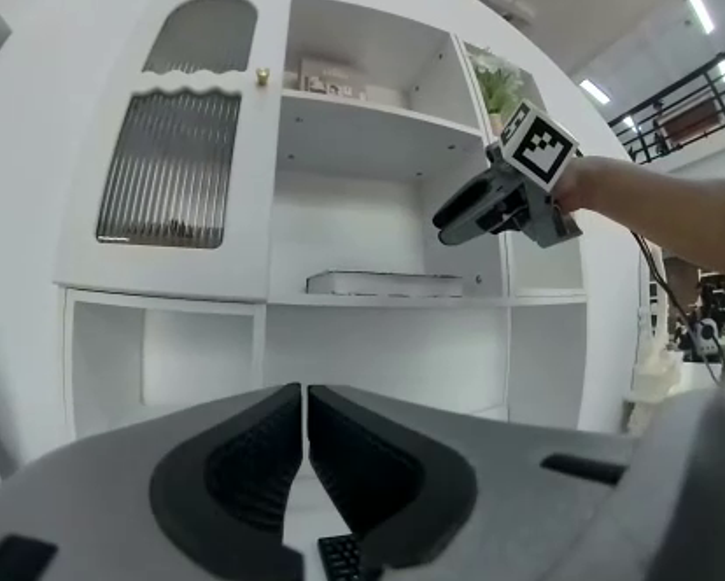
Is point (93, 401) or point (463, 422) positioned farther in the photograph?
point (93, 401)

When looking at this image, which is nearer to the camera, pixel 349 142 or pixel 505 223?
pixel 505 223

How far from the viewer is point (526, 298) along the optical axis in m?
0.470

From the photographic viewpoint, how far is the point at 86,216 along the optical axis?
0.214 m

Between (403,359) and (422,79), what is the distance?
74.1 cm

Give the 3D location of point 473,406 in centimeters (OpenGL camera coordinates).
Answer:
(31.5, -32.3, -72.1)

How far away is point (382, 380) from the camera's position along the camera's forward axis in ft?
2.053

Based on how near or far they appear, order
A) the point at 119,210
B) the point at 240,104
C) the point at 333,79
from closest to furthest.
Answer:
the point at 119,210
the point at 240,104
the point at 333,79

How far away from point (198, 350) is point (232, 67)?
541 mm

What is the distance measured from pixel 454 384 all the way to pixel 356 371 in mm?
280

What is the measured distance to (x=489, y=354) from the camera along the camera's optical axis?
0.745 metres

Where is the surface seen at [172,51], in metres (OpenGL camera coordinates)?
(-0.289, 0.393, -0.253)

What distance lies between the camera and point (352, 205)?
0.609 meters

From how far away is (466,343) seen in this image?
71.6 cm

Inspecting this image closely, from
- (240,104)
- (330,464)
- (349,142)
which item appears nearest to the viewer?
(330,464)

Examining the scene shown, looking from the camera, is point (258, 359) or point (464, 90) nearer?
point (258, 359)

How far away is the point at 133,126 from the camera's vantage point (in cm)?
23.8

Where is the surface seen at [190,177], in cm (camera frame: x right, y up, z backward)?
(-21.7, 14.5, -27.1)

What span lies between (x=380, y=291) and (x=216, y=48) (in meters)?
0.482

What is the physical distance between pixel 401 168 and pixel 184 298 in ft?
1.747

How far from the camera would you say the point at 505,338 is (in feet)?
2.522

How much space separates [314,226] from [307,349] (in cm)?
27.4

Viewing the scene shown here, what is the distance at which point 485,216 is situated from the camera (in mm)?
304
